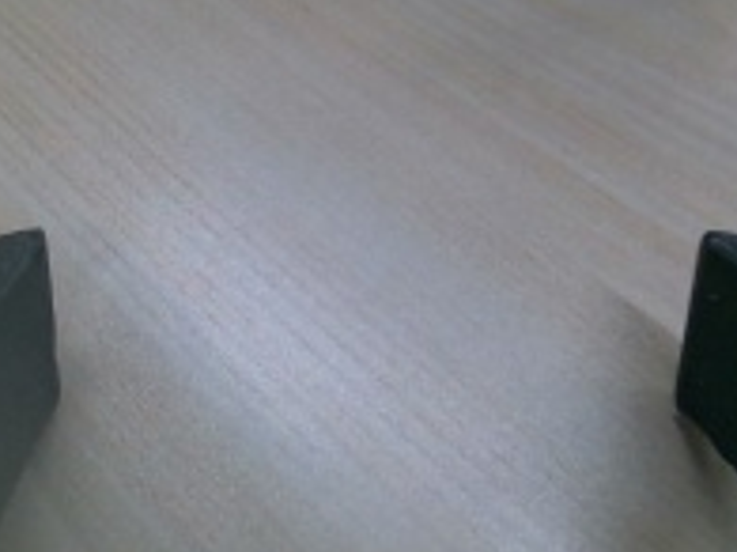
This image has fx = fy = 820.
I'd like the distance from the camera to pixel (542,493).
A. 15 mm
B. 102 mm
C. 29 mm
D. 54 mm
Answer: B
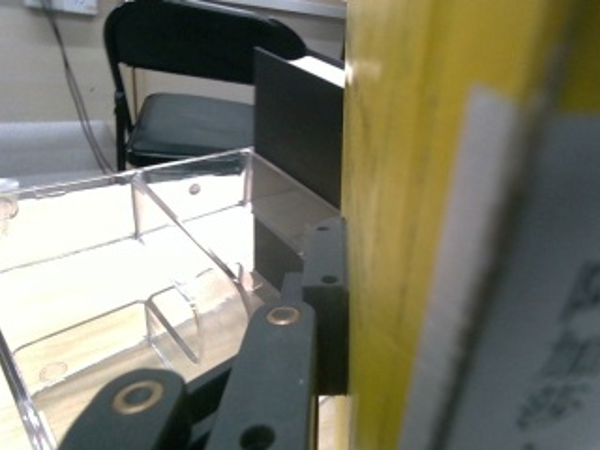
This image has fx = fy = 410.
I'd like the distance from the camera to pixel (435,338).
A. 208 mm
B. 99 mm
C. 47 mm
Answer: C
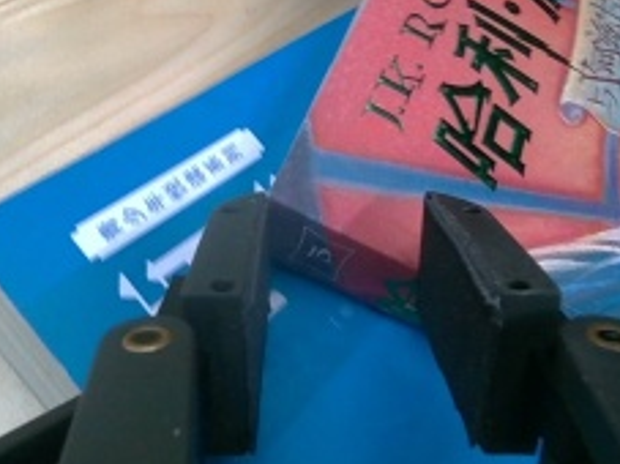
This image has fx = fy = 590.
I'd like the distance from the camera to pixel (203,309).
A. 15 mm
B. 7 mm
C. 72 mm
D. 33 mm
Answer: C
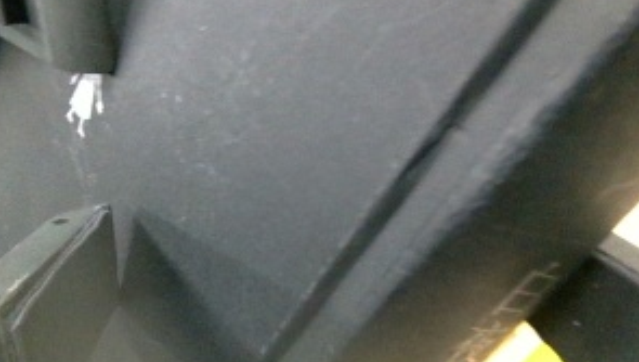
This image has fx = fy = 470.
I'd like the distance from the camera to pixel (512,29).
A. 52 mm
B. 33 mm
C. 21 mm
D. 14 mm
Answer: A
